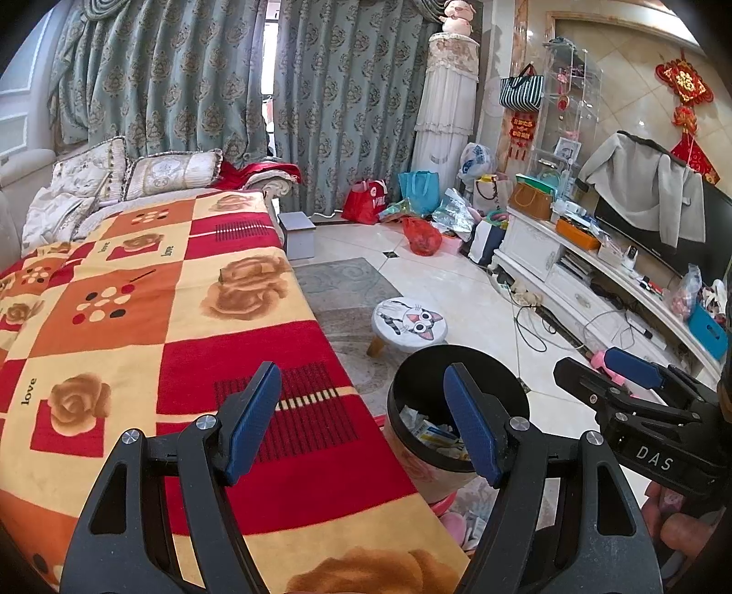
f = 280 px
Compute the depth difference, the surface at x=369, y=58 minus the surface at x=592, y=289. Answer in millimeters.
about 458 mm
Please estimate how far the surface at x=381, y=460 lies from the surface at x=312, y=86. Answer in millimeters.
about 2188 mm
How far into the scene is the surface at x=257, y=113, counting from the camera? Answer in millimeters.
about 1485 mm
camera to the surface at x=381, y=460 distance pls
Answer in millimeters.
about 243 mm
